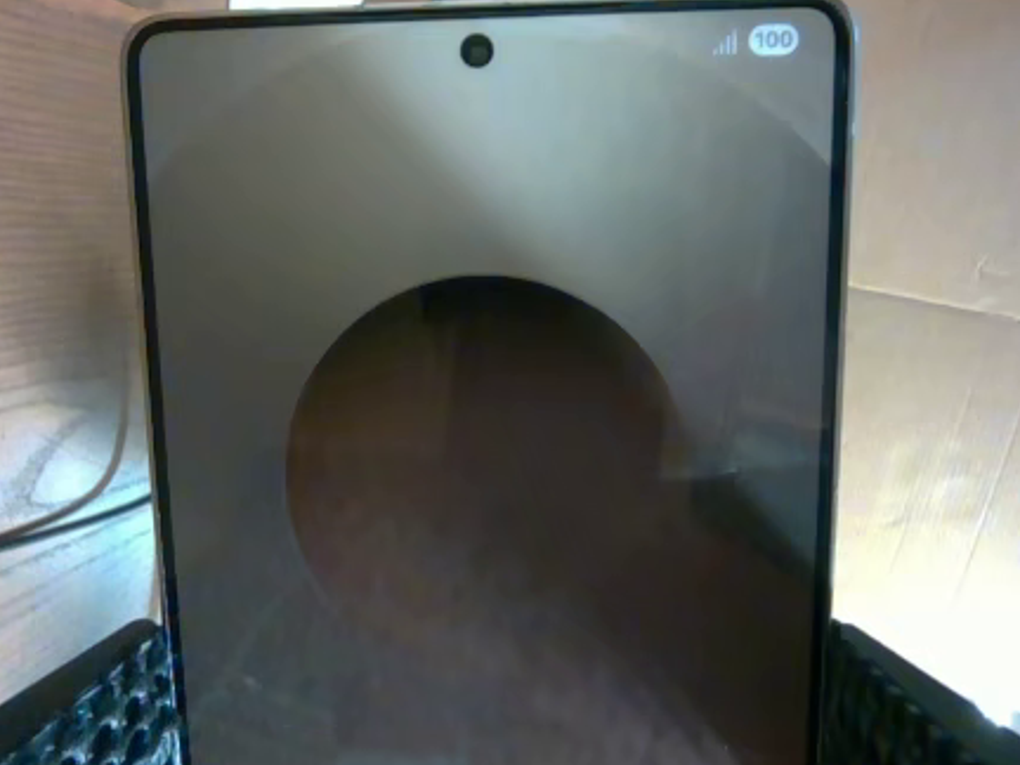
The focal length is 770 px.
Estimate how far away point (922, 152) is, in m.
0.737
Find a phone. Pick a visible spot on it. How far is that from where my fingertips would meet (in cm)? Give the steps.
Where the fingertips would meet: pixel (487, 667), depth ≈ 9.5 cm
Phone: pixel (492, 204), depth ≈ 8.4 cm
Forward = object depth - fingertip depth = 8.4 - 9.5 = -1.1 cm
Right of the fingertips ≈ 0.1 cm
Down from the fingertips ≈ -5.5 cm
Total distance = √(forward² + right² + down²) = √((-1.1)² + 0.1² + (-5.5)²) = 5.6 cm
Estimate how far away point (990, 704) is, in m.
0.825
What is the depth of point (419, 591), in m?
0.091
